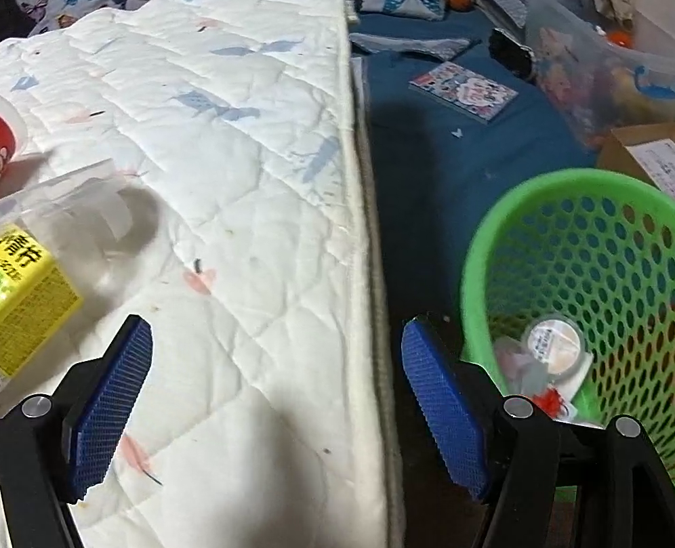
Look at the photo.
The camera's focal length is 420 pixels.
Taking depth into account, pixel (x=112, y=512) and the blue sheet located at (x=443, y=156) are 72.5cm apart.
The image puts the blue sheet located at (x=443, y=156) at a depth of 72.5cm.
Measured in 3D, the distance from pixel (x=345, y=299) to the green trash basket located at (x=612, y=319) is 34.5cm.
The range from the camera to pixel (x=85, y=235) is 19.0cm.
